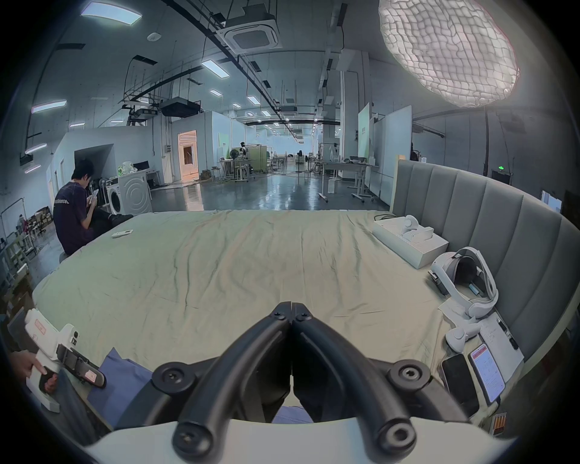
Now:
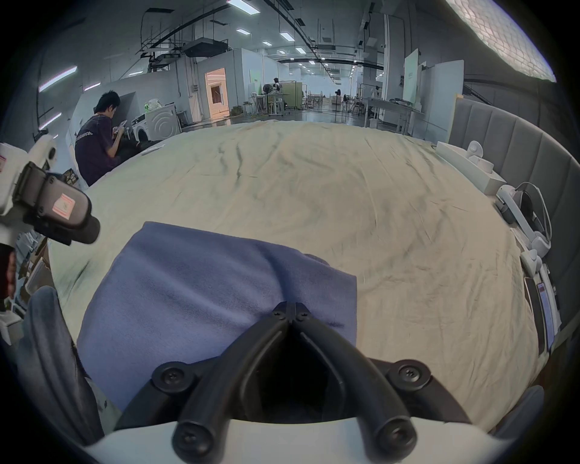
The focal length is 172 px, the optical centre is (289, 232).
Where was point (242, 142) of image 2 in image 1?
[193, 252]
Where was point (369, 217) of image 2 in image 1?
hidden
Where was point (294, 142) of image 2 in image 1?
[234, 255]
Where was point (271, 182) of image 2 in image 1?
[207, 315]
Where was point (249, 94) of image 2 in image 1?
[217, 158]
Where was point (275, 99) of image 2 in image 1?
[241, 164]
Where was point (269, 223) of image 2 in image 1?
[203, 355]
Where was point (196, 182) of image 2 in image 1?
[157, 306]
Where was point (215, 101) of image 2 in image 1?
[186, 161]
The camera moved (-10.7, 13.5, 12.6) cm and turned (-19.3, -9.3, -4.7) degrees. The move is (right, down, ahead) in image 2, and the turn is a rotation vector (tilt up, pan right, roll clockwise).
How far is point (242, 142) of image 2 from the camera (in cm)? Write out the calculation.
Match in image 1: (193, 252)
Lens distortion: too large to triangulate
Depth ≈ 49.1 cm
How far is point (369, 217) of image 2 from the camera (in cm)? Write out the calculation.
Match in image 1: hidden, so can't triangulate
Depth ≈ 21.5 cm
